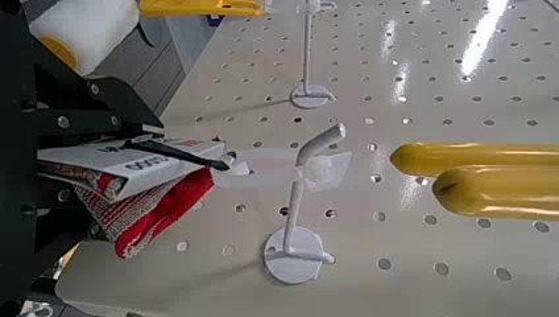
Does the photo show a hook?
yes
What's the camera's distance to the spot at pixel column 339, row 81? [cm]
26.6 centimetres
